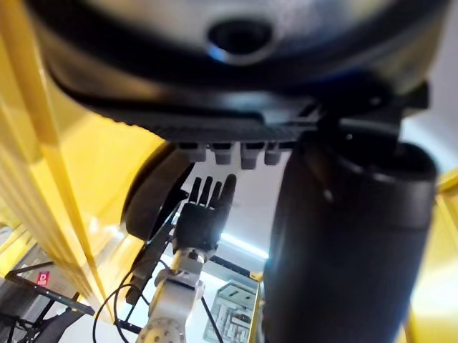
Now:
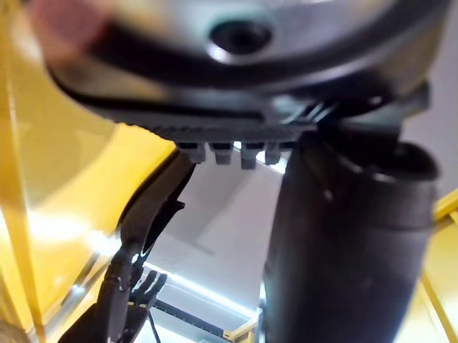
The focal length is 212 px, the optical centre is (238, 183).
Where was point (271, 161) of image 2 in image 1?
on the gripper
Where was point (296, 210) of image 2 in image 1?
on the gripper
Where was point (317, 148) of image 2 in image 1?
on the gripper
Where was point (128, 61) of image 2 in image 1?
on the gripper
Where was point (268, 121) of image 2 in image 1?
on the gripper
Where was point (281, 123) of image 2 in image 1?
on the gripper
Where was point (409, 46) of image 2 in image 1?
on the gripper
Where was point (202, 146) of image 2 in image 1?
on the gripper
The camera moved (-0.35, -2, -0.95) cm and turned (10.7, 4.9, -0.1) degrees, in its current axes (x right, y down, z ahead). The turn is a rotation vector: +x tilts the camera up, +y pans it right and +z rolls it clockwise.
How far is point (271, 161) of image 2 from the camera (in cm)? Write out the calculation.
In image 1: it moves with the camera, so can't triangulate
Depth ~ 12.2 cm
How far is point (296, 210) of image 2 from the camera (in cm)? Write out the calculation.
In image 1: it moves with the camera, so can't triangulate
Depth ~ 6.2 cm
